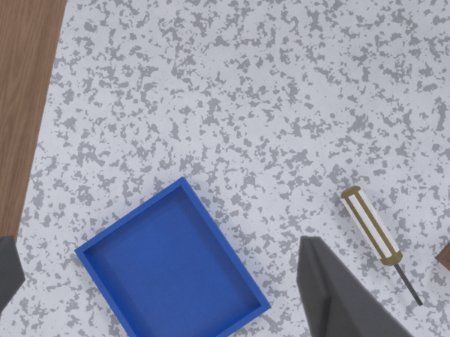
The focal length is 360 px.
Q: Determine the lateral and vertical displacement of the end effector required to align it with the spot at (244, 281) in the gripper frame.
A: You'd go 4.2 cm right and 17.3 cm down.
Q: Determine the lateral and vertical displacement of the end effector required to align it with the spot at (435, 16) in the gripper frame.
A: You'd go 22.8 cm right and 6.1 cm up.
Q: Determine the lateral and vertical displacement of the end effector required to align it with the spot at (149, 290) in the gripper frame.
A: You'd go 5.0 cm left and 18.4 cm down.
